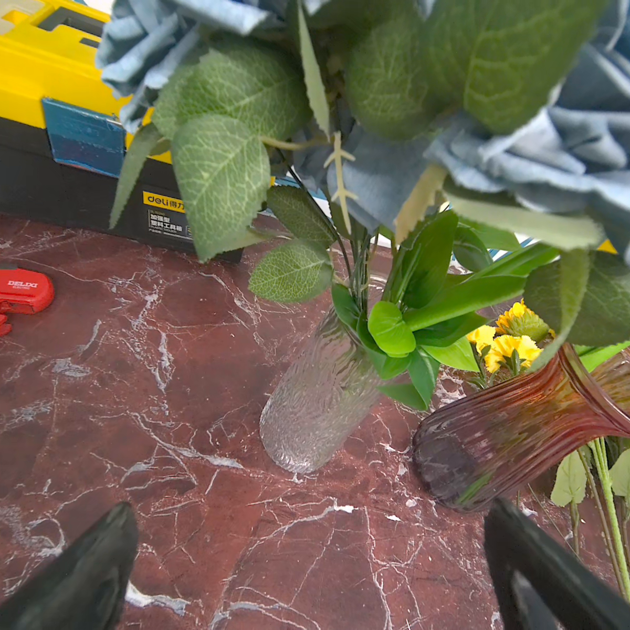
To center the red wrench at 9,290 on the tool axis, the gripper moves 29.1 cm left and 4.6 cm down.
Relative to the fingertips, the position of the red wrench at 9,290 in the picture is higher.
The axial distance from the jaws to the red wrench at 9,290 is 25.1 cm.
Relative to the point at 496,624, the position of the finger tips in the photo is higher.
